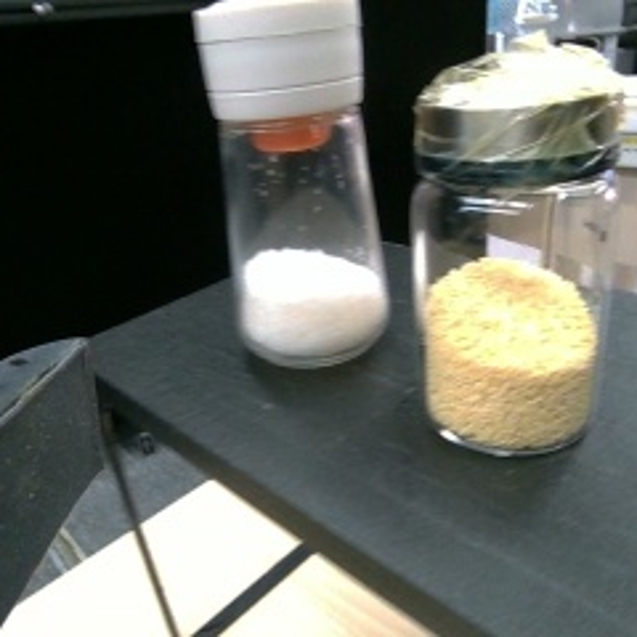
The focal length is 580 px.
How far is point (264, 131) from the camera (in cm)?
20.2
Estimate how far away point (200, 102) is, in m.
1.30
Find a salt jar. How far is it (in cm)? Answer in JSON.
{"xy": [277, 46], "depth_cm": 18.8}
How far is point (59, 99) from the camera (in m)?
1.09
